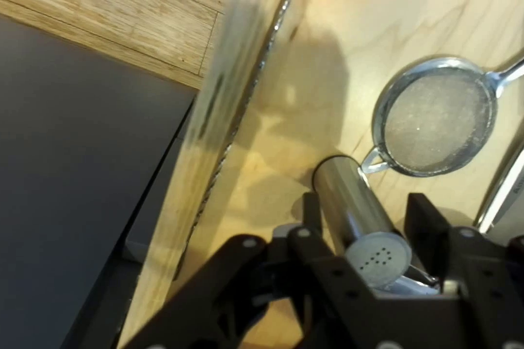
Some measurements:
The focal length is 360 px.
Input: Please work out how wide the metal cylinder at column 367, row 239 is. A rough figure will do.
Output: roughly 3 cm
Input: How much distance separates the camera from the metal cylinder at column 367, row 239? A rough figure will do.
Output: roughly 15 cm
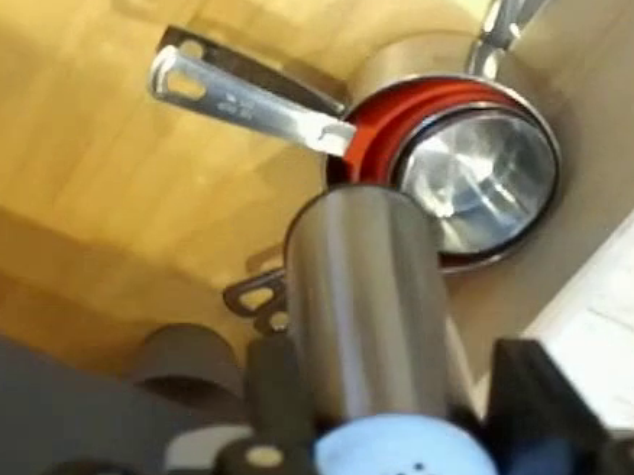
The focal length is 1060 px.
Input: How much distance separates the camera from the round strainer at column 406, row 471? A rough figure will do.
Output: roughly 16 cm
